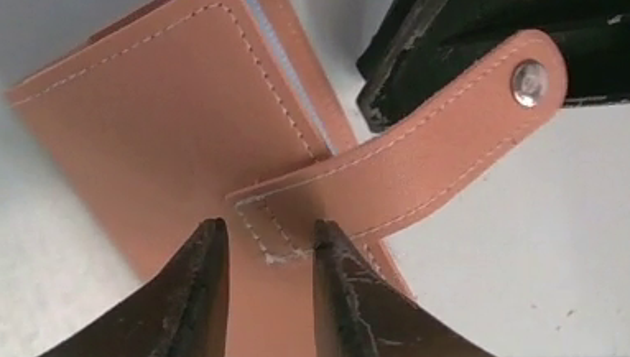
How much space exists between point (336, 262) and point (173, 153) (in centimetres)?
6.2

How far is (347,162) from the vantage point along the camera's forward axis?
14.7 cm

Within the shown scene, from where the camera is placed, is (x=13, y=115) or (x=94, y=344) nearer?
(x=94, y=344)

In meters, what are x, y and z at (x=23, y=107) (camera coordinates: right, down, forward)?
(-0.071, -0.017, 0.168)

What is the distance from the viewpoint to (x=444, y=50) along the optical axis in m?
0.190

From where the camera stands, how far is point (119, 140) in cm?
16.4

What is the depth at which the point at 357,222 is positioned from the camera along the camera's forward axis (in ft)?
0.501

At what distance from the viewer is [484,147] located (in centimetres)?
15.2

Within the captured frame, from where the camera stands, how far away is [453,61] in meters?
0.190

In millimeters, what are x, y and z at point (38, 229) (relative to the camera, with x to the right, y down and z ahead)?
(-73, 13, 184)

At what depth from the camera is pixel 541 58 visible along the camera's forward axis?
149mm

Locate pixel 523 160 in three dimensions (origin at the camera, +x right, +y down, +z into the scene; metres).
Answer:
(0.082, -0.007, 0.283)

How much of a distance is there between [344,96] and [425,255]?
7.0cm

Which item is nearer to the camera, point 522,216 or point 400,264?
point 400,264

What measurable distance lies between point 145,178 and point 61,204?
33mm

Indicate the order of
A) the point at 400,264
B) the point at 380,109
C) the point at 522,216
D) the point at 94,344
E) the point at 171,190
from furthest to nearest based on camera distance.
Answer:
the point at 522,216
the point at 400,264
the point at 380,109
the point at 171,190
the point at 94,344

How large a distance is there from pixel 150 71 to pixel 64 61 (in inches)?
0.87

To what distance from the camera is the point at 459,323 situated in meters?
0.278

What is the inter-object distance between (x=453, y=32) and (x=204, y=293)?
0.113 meters

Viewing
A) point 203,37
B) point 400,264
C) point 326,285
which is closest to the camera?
point 326,285

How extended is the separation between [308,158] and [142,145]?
1.55 inches

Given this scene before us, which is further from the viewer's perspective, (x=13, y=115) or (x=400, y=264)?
(x=400, y=264)

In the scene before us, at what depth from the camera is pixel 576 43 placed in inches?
7.07
